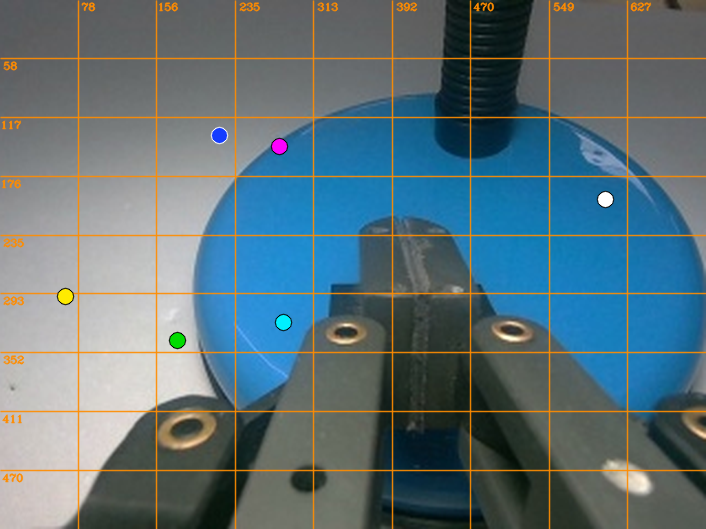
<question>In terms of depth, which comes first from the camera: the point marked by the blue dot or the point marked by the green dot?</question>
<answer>The point marked by the green dot</answer>
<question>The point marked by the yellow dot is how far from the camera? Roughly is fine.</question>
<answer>15 cm</answer>
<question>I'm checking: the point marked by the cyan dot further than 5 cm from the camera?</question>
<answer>Yes</answer>
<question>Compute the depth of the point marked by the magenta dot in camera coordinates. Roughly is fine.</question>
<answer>16 cm</answer>
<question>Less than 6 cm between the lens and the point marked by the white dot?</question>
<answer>No</answer>
